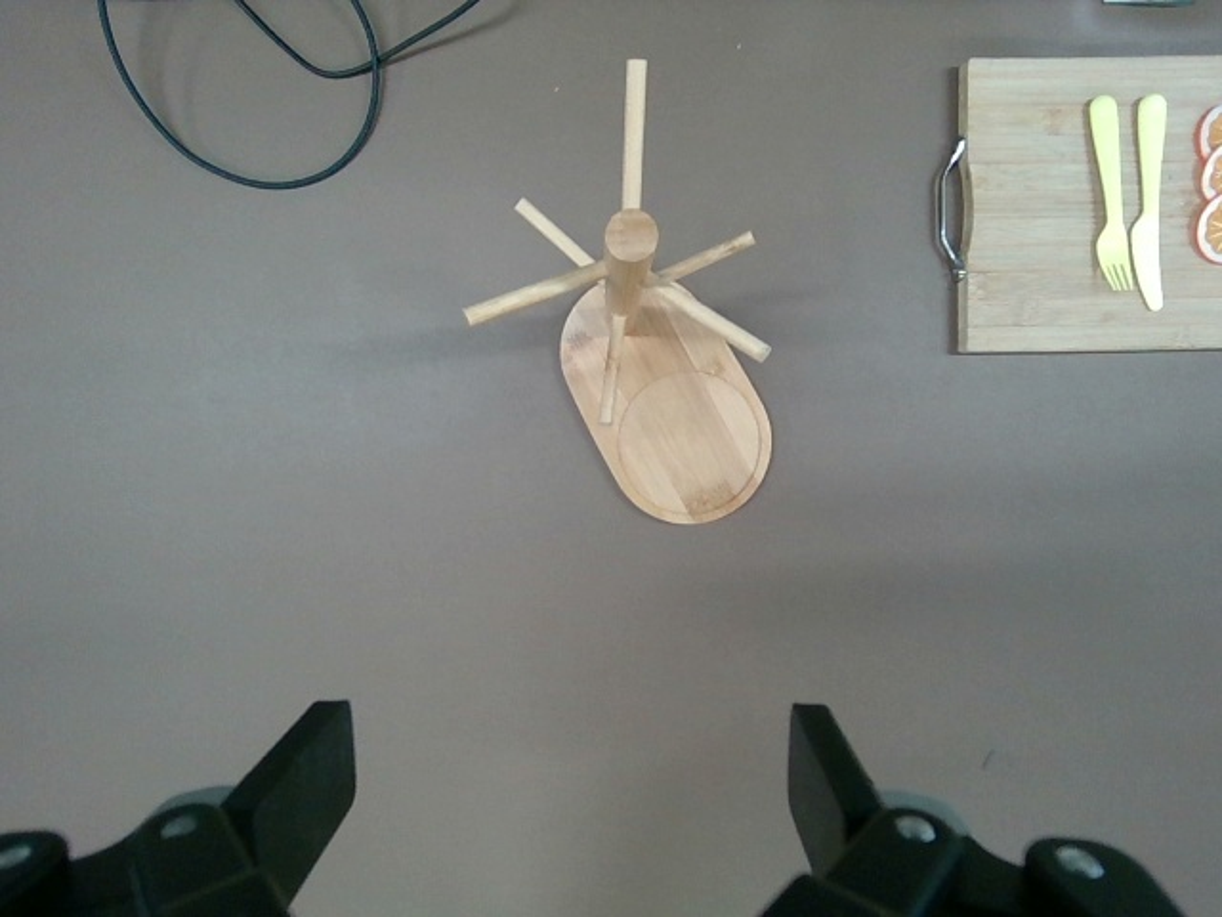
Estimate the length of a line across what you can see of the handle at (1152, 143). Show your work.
Real span ≈ 9.2 cm
Opposite edges: (1152, 96), (1152, 213)
Span in the image = 213 - 96 = 117 px
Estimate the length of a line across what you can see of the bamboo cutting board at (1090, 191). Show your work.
Real span ≈ 23.6 cm
Opposite edges: (1090, 60), (1090, 350)
Span in the image = 350 - 60 = 290 px
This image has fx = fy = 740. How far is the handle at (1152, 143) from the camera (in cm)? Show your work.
Distance = focal length × real span / span in the image = 740 × 9.2 / 117 = 58.2 cm
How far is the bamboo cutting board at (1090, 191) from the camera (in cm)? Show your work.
Distance = focal length × real span / span in the image = 740 × 23.6 / 290 = 60.2 cm
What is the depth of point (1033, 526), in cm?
64.0
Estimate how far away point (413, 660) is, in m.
0.634
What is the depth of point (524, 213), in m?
0.464
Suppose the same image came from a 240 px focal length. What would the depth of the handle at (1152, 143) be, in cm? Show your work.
Distance = focal length × real span / span in the image = 240 × 9.2 / 117 = 18.9 cm
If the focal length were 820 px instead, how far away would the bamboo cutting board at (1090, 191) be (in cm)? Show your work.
Distance = focal length × real span / span in the image = 820 × 23.6 / 290 = 66.7 cm
